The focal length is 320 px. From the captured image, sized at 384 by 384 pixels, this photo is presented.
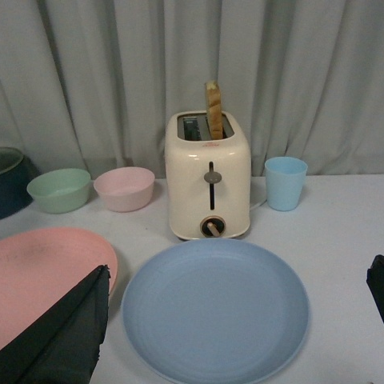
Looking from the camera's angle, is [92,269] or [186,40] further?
[186,40]

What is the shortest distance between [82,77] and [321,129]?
468mm

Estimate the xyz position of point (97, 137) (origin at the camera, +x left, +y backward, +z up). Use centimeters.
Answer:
(18.7, -64.2, 11.0)

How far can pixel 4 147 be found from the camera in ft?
2.176

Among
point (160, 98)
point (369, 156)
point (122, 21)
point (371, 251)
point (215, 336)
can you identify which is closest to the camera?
point (215, 336)

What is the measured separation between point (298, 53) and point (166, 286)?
1.462ft

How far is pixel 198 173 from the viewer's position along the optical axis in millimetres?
445

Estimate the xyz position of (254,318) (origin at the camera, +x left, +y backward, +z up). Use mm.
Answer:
(-75, -377, -152)

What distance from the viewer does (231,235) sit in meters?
0.497

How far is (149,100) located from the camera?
594mm

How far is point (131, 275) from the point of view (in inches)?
18.03

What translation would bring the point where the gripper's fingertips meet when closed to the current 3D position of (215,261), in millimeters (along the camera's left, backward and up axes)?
(-24, -364, -77)

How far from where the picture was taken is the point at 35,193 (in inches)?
24.01

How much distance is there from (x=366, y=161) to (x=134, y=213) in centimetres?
49.9

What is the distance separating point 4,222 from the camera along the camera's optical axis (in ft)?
1.940

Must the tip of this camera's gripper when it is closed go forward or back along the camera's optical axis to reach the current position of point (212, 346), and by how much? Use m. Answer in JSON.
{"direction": "forward", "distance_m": 0.249}

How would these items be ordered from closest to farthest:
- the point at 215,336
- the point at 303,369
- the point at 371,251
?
the point at 303,369 < the point at 215,336 < the point at 371,251

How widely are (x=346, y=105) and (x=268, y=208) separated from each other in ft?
0.835

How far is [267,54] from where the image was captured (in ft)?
1.877

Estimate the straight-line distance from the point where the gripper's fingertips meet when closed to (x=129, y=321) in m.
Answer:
0.307

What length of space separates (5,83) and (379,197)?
2.394ft

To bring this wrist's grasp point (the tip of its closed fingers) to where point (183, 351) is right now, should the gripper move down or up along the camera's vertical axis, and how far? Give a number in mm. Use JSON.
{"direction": "down", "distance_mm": 151}

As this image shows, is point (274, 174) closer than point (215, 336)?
No

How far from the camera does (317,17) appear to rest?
1.689 ft

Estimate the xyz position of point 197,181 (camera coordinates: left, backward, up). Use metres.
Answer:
(-0.008, -0.450, 0.014)

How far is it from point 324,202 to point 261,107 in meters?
0.221

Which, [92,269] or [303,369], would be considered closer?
[303,369]
